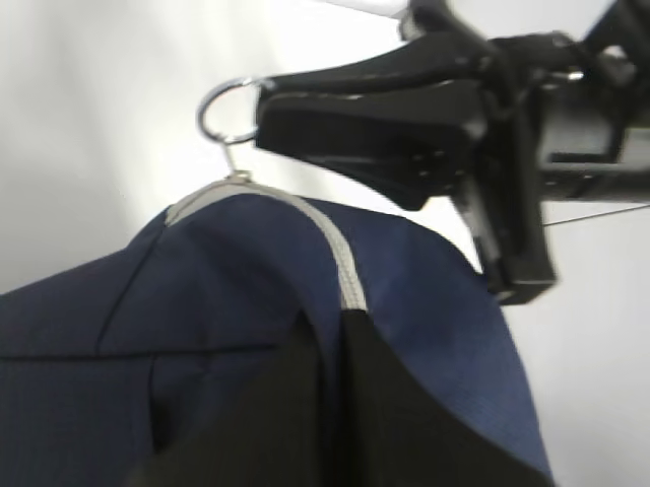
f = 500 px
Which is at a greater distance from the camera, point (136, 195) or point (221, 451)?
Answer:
In terms of distance to the camera, between point (136, 195) and point (221, 451) the larger belongs to point (136, 195).
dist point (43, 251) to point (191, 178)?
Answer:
The 3D distance between point (43, 251) and point (191, 178) comes to 11.7 centimetres.
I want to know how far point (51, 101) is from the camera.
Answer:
The distance between the lens and point (51, 101) is 30.7 centimetres.
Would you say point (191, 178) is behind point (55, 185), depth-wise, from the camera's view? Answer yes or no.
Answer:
yes
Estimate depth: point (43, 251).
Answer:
Point (43, 251) sits 28.5 centimetres from the camera.
